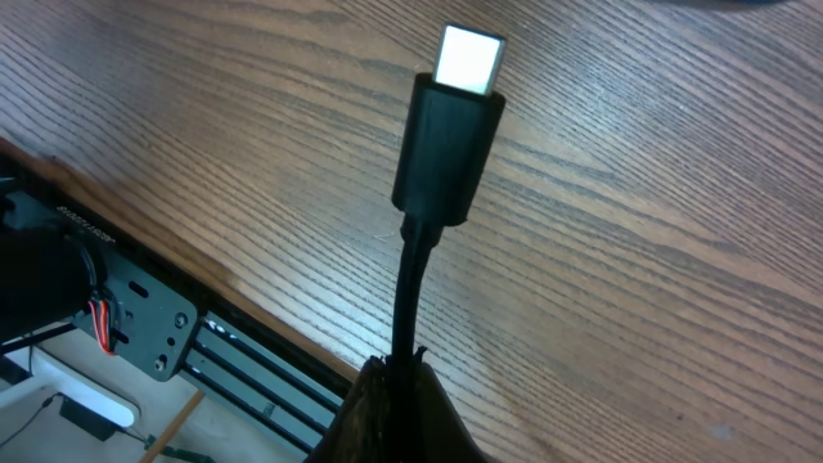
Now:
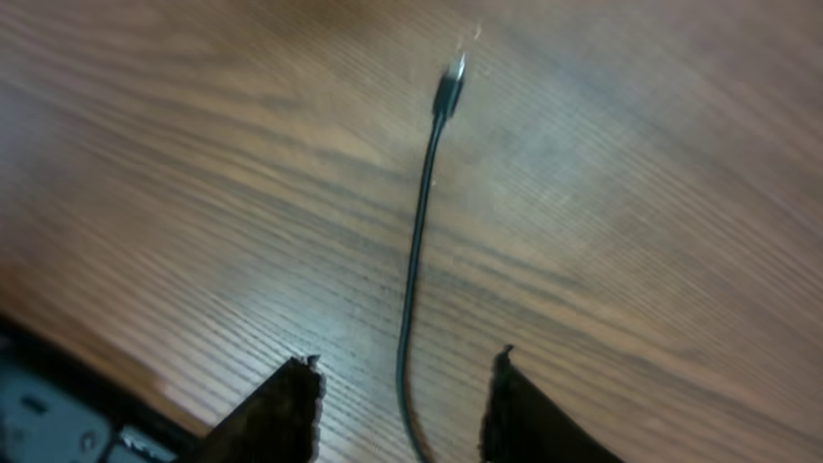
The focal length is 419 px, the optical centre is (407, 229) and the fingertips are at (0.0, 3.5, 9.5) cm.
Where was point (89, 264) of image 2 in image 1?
[172, 176]
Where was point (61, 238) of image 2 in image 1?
[148, 155]
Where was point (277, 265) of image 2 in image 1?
[329, 170]
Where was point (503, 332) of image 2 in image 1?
[539, 226]
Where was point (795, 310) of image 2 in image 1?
out of view
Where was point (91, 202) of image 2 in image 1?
[171, 121]
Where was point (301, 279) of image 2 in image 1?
[351, 182]
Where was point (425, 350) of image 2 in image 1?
[464, 245]
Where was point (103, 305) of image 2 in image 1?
[185, 213]
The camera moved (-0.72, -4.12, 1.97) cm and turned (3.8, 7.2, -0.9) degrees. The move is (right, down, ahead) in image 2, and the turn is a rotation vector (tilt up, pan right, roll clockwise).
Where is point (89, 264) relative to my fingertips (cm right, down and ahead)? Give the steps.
Match in image 1: (172, 176)
Lens distortion: small
Corrected for the turn = (172, 176) rotated by (-3.8, -7.2, 0.9) degrees = (100, 196)
Shift in y = 196 - 264 = -68 px
Pixels from centre = 196 - 229 = -33 px
Depth = (focal length * move down - pixels from centre * move ahead) / shift = (419 * (-4.12) - (-33) * 1.97) / (-68) = (-1726.28 - (-65.01)) / (-68) = -1661.27 / (-68) = 24.4 cm
Right of the camera ~ -18.8 cm
Down from the camera ~ 2.0 cm
From the fingertips = (right, down, depth) - fingertips = (-18.8, 2.0, 24.4) - (0.0, 3.5, 9.5) = (-18.8, -1.5, 14.9) cm
Between the fingers? no
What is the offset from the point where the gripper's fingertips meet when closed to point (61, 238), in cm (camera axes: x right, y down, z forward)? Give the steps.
Match in image 1: (148, 155)
Lens distortion: small
Corrected for the turn = (148, 155) rotated by (-3.8, -7.2, 0.9) degrees = (73, 173)
Shift in y = 173 - 238 = -65 px
Pixels from centre = 173 - 229 = -56 px
Depth = (focal length * move down - pixels from centre * move ahead) / shift = (419 * (-4.12) - (-56) * 1.97) / (-65) = (-1726.28 - (-110.32)) / (-65) = -1615.96 / (-65) = 24.9 cm
Right of the camera ~ -20.9 cm
Down from the camera ~ 0.5 cm
From the fingertips = (right, down, depth) - fingertips = (-20.9, 0.5, 24.9) - (0.0, 3.5, 9.5) = (-20.9, -3.0, 15.4) cm
Between the fingers? no
